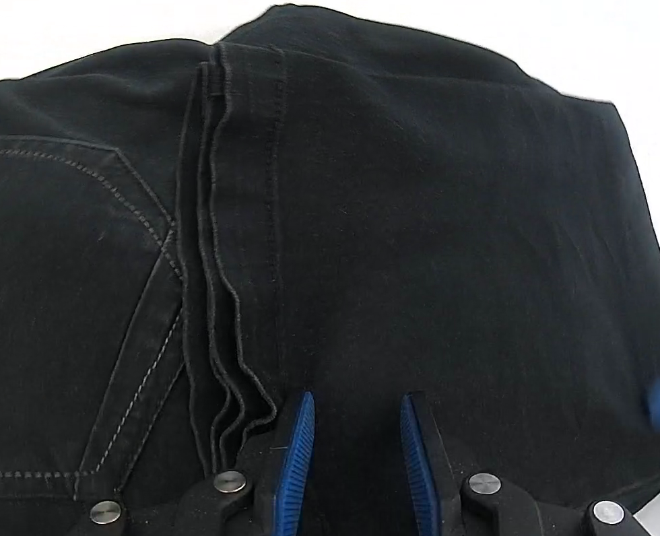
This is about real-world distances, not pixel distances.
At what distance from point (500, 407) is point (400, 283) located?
0.055 meters

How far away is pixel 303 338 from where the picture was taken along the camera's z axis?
0.398 feet

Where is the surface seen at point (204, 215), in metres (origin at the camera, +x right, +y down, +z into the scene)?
(-0.039, -0.017, 0.124)

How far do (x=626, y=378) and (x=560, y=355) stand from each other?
0.149ft

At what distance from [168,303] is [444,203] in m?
0.100

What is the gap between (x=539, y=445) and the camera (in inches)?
4.93

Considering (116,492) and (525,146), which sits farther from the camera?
(525,146)

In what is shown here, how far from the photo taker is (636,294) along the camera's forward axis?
0.158 metres

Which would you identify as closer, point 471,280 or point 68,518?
point 68,518

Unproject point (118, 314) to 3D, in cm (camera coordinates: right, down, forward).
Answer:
(-6.5, 1.3, 11.5)

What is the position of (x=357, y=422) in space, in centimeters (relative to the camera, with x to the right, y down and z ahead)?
(0.8, 4.6, 11.6)

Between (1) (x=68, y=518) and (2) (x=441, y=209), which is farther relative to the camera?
(2) (x=441, y=209)

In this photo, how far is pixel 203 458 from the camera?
0.351 ft

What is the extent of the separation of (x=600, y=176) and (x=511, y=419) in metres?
0.134

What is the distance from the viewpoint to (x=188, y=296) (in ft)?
0.388

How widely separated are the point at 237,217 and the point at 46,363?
7.8cm

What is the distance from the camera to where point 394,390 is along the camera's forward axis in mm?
121

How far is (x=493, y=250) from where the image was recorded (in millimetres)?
143

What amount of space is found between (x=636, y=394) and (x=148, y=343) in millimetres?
197

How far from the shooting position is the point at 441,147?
147 millimetres

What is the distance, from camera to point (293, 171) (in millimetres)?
136
